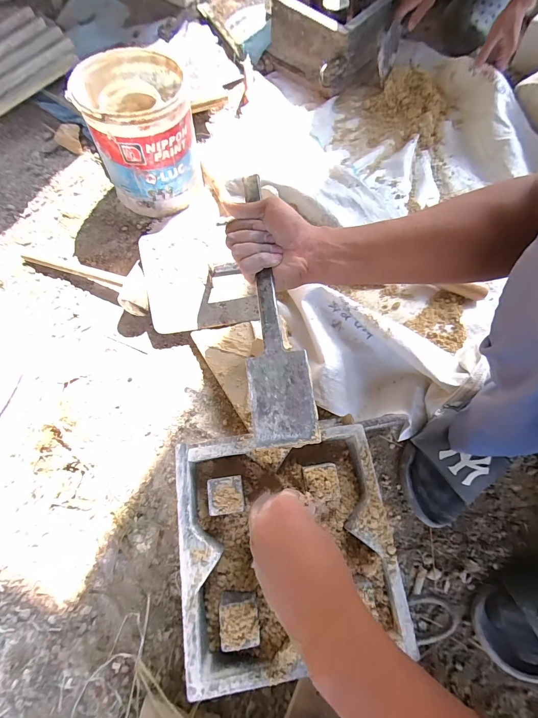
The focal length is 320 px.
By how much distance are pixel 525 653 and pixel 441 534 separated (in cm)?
15.4

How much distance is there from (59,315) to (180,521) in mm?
438

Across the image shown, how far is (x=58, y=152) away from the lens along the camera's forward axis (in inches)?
27.21

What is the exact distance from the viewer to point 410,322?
0.593 m

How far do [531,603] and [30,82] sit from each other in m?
1.261

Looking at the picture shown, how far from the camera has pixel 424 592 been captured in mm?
453

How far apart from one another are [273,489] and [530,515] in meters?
0.398

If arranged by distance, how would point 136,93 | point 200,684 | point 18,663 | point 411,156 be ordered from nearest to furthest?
point 200,684 < point 18,663 < point 136,93 < point 411,156

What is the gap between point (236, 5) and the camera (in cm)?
85.6

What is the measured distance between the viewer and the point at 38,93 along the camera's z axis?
2.346 ft

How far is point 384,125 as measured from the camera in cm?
76.3

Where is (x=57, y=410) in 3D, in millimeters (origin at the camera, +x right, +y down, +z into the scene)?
(-328, 80, 497)

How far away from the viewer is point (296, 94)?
78.7cm

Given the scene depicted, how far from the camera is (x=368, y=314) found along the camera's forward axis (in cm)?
48.8

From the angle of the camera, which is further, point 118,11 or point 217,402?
point 118,11

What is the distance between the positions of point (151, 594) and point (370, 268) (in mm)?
510

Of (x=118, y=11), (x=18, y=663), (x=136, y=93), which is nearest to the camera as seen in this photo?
(x=18, y=663)

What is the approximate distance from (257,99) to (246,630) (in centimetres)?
95.6

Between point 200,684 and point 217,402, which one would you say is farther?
point 217,402

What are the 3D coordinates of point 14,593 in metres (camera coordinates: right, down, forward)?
(-0.347, 0.319, 0.435)

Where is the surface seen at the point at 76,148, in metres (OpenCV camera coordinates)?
(-0.417, -0.456, 0.692)

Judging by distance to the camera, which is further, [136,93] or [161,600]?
[136,93]

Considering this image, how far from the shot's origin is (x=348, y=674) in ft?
0.663
